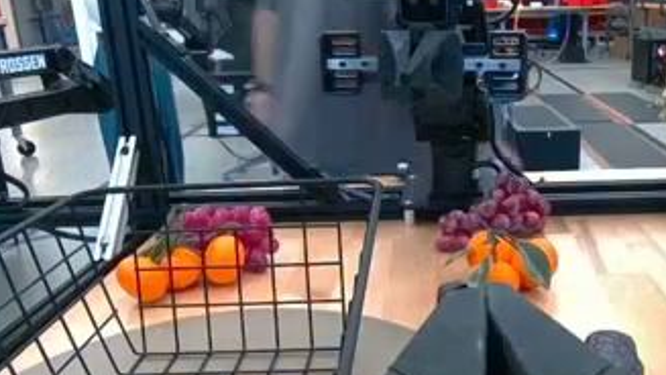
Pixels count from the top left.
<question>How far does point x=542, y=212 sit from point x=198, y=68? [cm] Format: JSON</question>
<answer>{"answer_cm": 40.7}</answer>
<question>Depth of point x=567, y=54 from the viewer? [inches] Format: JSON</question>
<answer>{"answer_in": 195.0}</answer>
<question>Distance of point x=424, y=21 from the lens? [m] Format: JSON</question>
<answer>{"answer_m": 0.584}</answer>
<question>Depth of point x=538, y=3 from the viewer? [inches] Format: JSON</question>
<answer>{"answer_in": 188.8}</answer>
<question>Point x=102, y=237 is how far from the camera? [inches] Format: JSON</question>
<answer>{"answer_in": 28.9}</answer>
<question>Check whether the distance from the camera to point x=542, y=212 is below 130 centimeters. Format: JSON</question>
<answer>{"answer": true}</answer>
